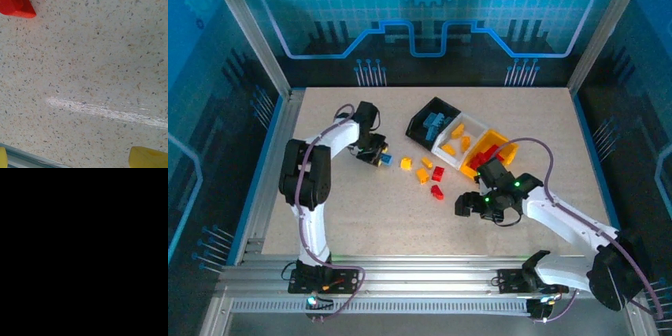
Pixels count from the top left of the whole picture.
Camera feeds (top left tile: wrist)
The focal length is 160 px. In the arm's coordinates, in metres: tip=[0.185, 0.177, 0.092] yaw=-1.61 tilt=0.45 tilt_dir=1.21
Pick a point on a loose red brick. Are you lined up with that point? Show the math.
Loose red brick: at (13, 8)
Spot straight below the gripper: (100, 106)
Offset right in the image: about -0.075 m
Offset up in the image: about 0.094 m
Image right, in the arm's axes = (cos(yaw), sin(yaw)) = (cos(-1.61), sin(-1.61)) = (-0.039, -0.999)
Image up, in the arm's axes = (-sin(yaw), cos(yaw)) = (0.999, -0.039)
Move = offset right * image right + offset up * image up = -0.075 * (-0.039, -0.999) + 0.094 * (0.999, -0.039) = (0.097, 0.071) m
New position = tip + move = (0.185, 0.177) + (0.097, 0.071) = (0.282, 0.248) m
Length of the move = sqrt(0.097^2 + 0.071^2) = 0.120 m
Lined up (within 0.02 m)? 0.120 >= 0.02, so no
